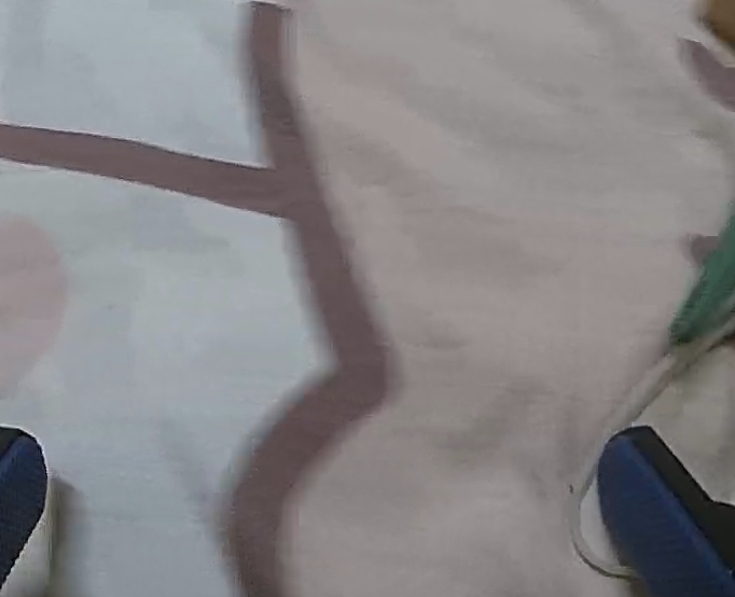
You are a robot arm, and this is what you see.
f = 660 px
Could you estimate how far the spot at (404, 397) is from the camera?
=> 120 millimeters.
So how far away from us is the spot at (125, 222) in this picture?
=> 143 millimeters.
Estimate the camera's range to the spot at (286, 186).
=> 140 millimeters.
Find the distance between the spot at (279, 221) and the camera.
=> 137 millimeters.
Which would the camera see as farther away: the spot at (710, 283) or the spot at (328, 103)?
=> The spot at (328, 103).
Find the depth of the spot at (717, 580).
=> 71 millimeters.
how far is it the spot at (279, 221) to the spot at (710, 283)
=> 87 millimeters.
